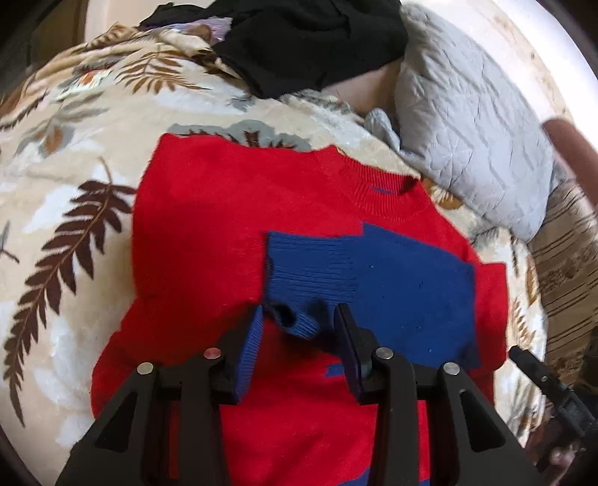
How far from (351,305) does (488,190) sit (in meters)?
0.370

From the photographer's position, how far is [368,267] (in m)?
0.152

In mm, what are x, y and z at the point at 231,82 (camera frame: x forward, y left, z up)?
(275, 104, 259)

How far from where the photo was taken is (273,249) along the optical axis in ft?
0.446

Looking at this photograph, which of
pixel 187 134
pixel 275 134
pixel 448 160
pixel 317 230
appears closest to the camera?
pixel 317 230

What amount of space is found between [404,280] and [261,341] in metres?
0.111

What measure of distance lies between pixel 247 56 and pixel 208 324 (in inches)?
14.86

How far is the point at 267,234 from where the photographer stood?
14.0 cm

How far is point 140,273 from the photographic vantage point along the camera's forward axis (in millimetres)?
106

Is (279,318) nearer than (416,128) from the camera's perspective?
Yes

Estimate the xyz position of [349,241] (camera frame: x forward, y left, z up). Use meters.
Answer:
(0.160, -0.036, 0.006)

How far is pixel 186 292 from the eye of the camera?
10.6 centimetres

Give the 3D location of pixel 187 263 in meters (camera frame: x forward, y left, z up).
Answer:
(0.112, 0.060, -0.007)

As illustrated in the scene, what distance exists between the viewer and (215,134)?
7.70 inches

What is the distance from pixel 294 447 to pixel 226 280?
105 mm

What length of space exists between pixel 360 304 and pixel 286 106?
0.882ft

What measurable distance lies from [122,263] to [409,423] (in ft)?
0.539

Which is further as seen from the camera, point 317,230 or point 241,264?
point 317,230

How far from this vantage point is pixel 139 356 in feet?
0.281

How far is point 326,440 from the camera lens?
99mm

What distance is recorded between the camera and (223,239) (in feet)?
0.414

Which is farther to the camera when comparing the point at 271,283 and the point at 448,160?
the point at 448,160

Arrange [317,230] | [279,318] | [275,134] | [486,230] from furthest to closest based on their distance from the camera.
[486,230] → [275,134] → [317,230] → [279,318]
